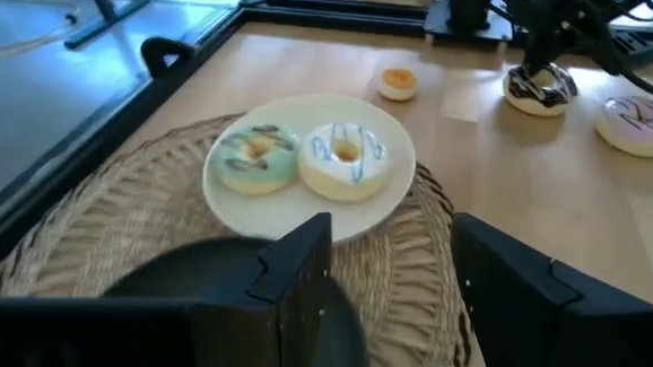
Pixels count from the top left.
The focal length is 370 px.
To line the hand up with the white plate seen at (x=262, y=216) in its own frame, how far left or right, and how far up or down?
You'd move 95 mm to the left and 92 mm down.
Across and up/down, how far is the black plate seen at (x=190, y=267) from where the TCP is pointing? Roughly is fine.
135 mm to the left and 104 mm down.
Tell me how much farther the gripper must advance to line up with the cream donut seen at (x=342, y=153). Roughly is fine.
Something like 222 mm.
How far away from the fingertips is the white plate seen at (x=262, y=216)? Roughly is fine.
About 229 mm straight-line.
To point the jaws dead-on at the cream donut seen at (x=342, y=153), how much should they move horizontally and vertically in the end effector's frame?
The alignment correction needed for the cream donut seen at (x=342, y=153) in the tool frame is 27 mm to the left and 46 mm down.
